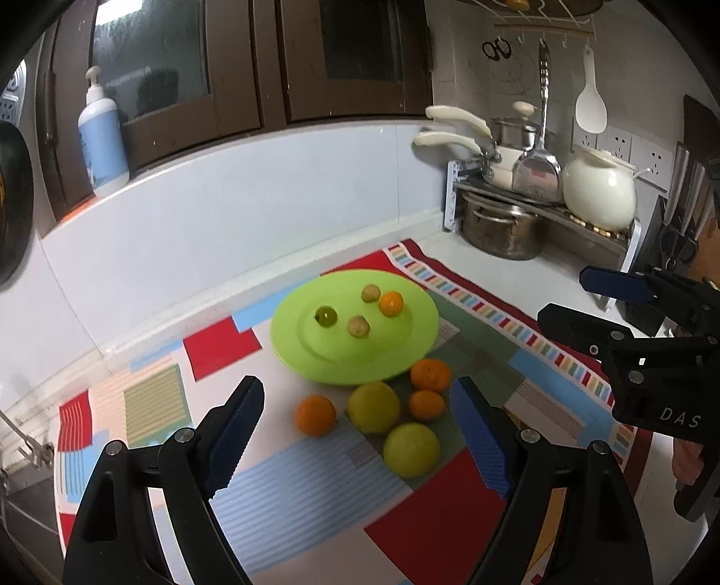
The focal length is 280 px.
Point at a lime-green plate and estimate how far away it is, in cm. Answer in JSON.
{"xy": [328, 356], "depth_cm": 32.7}
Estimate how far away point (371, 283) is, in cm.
42.8
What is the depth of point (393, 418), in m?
0.232
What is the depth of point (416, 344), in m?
0.319
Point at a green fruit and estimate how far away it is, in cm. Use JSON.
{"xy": [411, 449], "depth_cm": 19.5}
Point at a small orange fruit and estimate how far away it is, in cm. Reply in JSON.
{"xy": [316, 413], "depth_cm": 23.8}
